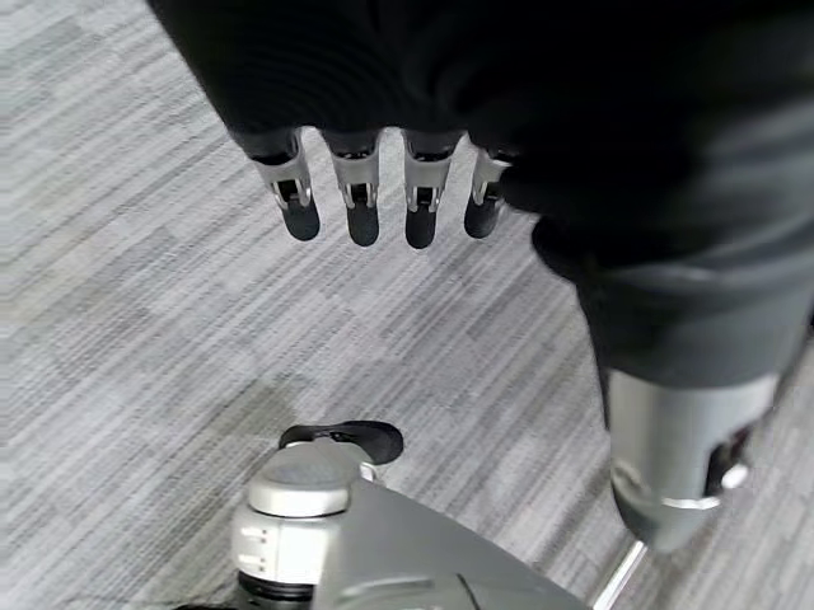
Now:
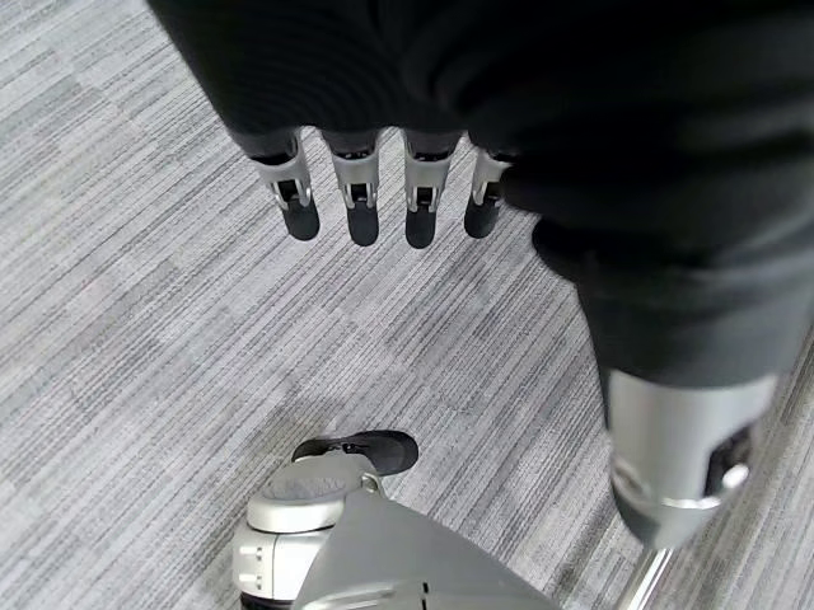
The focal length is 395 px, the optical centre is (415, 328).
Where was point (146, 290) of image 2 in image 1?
[139, 256]
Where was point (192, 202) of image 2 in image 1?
[193, 169]
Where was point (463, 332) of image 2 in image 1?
[457, 330]
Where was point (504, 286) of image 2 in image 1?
[500, 288]
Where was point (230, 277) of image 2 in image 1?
[228, 252]
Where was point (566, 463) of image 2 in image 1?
[543, 465]
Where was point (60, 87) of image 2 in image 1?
[59, 28]
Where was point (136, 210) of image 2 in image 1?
[133, 171]
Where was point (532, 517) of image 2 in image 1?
[506, 516]
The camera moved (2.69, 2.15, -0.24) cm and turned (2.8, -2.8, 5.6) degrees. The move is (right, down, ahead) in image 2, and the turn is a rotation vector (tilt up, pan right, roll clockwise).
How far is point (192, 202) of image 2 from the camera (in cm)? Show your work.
In image 1: (193, 169)
Lens distortion: small
Without the rotation = (193, 169) rotated by (-2.8, 2.8, -5.6) degrees = (208, 215)
Parallax in x = 208 - 192 = 16 px
Pixels from centre = 208 - 415 = -207 px
Depth = (focal length · move right - pixels from centre · move ahead) / parallax = (395 · 2.69 - (-207) · (-0.24)) / 16 = (1062.55 - 49.68) / 16 = 1012.87 / 16 = 63.3 cm
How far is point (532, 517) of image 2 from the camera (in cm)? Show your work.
In image 1: (506, 516)
Lens distortion: small
Without the rotation = (506, 516) rotated by (-2.8, 2.8, -5.6) degrees = (549, 532)
Parallax in x = 549 - 532 = 17 px
Pixels from centre = 549 - 415 = 134 px
Depth = (focal length · move right - pixels from centre · move ahead) / parallax = (395 · 2.69 - 134 · (-0.24)) / 17 = (1062.55 - (-32.16)) / 17 = 1094.71 / 17 = 64.4 cm
